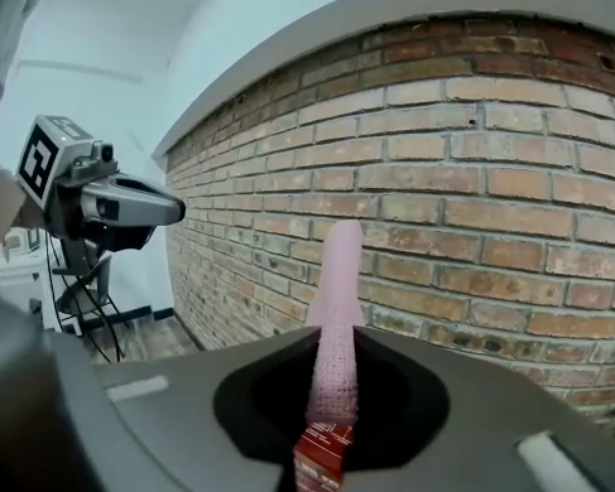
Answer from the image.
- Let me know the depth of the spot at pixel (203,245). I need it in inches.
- About 36.5 inches.
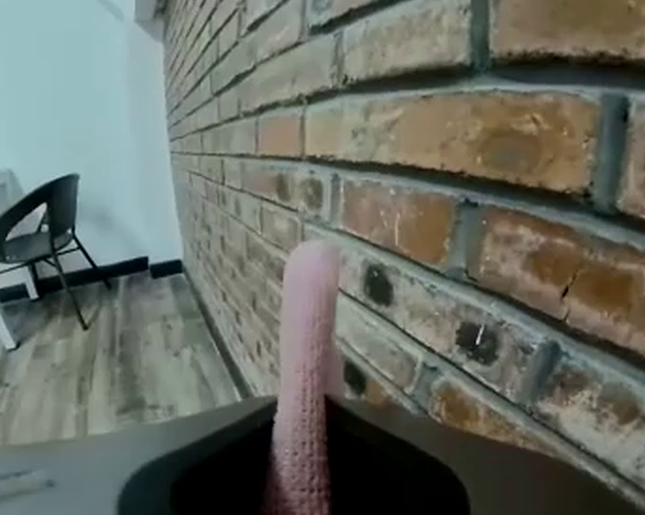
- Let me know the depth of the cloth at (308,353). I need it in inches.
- About 3.9 inches.
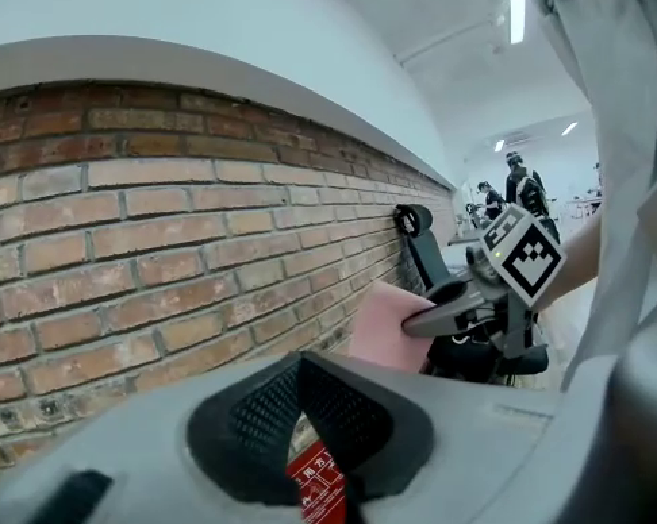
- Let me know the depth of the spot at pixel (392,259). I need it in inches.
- About 36.7 inches.
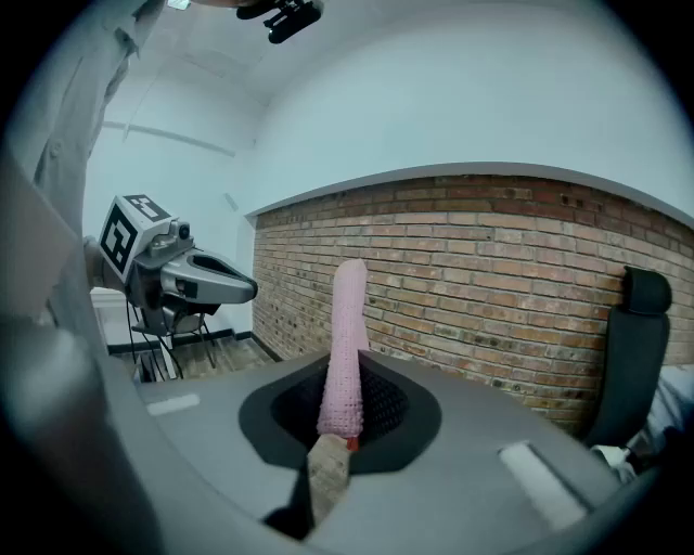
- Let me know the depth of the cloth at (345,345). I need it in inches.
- About 3.6 inches.
